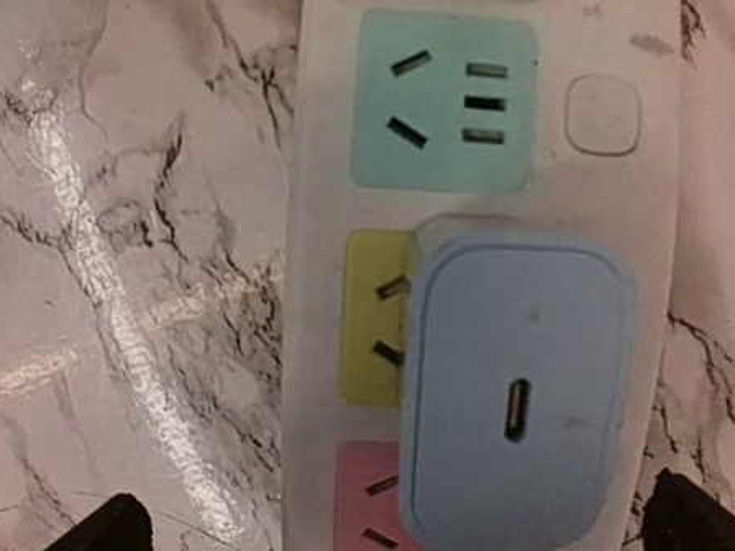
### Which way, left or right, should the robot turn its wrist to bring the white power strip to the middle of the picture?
Right

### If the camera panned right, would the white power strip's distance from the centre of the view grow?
No

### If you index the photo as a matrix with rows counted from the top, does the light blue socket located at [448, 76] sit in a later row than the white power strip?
No

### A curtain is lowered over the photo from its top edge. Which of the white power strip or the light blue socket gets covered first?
The light blue socket

